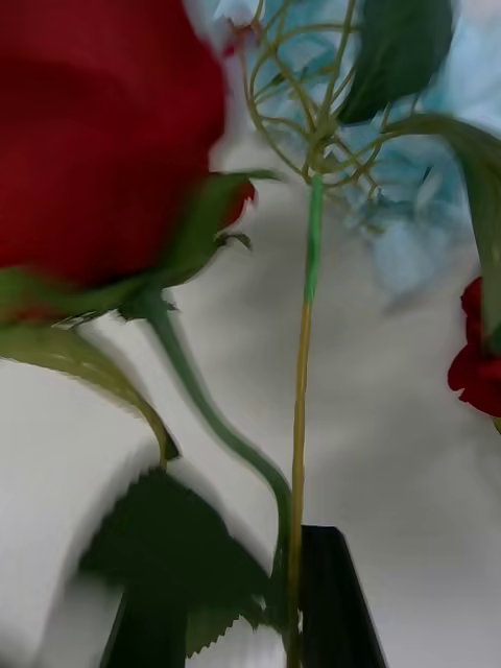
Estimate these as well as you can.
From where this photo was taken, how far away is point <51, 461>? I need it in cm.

It's 23.4 cm away.

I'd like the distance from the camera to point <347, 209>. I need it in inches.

The camera is 8.1 in from point <347, 209>.

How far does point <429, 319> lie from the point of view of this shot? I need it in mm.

About 212 mm from the camera.

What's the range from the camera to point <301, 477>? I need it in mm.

Roughly 229 mm.

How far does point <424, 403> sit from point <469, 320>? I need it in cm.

Straight line: 4.9 cm.

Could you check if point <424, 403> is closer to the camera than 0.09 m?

No.

